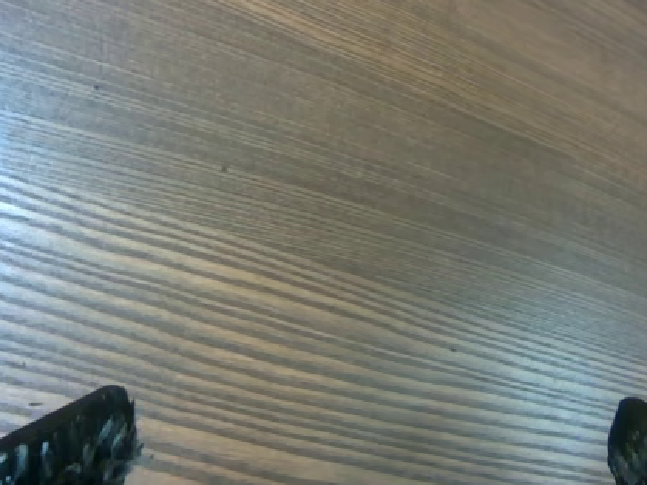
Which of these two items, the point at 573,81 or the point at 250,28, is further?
the point at 573,81

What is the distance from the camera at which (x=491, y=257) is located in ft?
0.969

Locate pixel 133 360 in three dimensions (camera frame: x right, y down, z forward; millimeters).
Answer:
(-84, 53, 234)

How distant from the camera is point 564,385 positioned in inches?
11.62

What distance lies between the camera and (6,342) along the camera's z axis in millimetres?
222

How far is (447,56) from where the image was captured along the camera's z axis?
0.310m

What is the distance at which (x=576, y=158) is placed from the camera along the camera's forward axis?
0.328 metres

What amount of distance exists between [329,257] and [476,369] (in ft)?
0.352

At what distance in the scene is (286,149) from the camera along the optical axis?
27.0 centimetres

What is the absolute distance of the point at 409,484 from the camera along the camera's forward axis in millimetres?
259

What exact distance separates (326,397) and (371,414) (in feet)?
0.086

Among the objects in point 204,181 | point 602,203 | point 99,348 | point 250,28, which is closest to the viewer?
point 99,348

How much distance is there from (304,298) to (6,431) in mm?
135

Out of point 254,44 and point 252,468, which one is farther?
point 254,44

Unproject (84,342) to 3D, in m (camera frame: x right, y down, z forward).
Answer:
(-0.103, 0.043, 0.230)

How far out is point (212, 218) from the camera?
25.4 centimetres

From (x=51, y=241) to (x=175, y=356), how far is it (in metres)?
0.073

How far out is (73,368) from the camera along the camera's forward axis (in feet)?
0.745

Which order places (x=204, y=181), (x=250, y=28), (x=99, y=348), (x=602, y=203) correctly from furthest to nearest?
(x=602, y=203), (x=250, y=28), (x=204, y=181), (x=99, y=348)

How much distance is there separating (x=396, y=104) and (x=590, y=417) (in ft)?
0.751

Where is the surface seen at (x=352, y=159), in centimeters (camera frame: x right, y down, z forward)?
(1.7, -4.6, 28.0)

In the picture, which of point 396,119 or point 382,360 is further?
point 396,119

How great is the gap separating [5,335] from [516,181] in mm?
281
